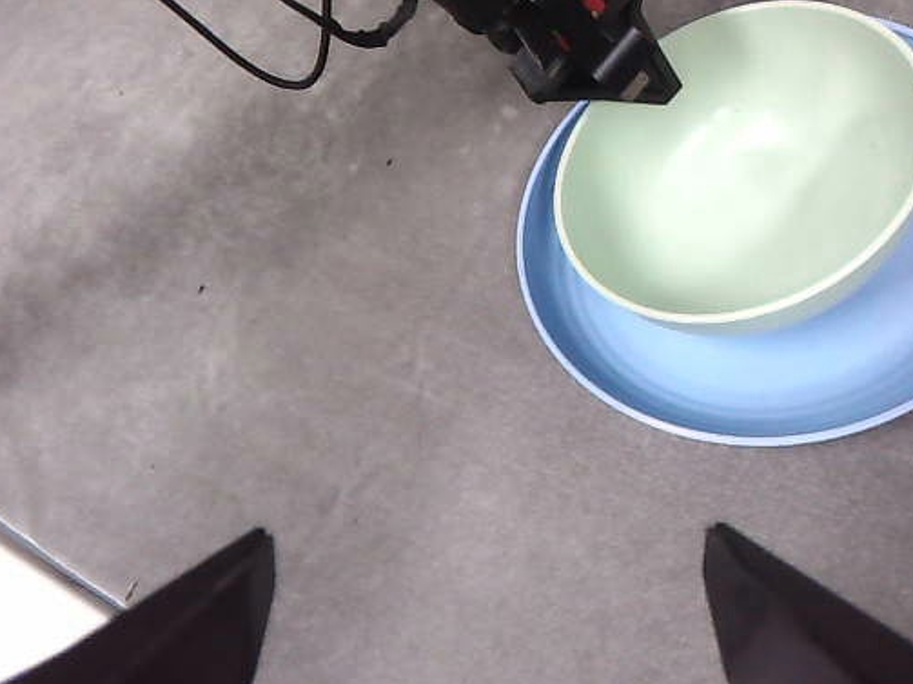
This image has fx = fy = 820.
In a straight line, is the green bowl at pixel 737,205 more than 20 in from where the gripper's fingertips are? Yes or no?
No
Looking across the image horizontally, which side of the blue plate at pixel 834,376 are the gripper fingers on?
Left
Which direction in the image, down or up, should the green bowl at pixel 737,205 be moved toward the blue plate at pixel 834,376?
Down
